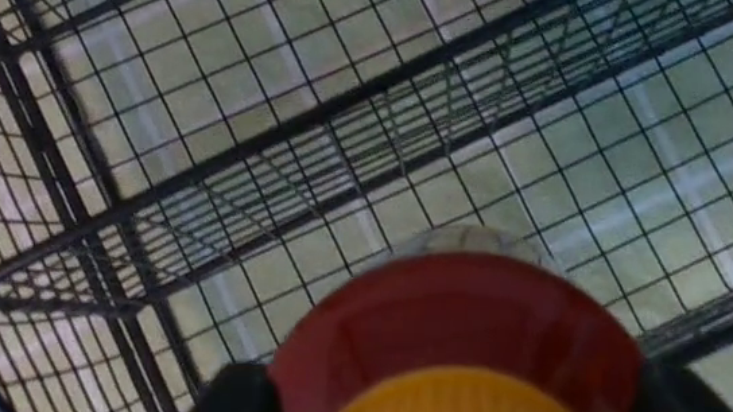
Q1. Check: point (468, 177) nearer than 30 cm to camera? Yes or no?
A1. no

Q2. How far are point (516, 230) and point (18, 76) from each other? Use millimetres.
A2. 158 mm

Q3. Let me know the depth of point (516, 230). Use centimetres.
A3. 37.2 cm

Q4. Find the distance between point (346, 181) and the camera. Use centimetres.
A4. 37.2 cm

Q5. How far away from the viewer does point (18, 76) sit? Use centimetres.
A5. 37.3 cm

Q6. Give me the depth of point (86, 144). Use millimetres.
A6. 381 mm

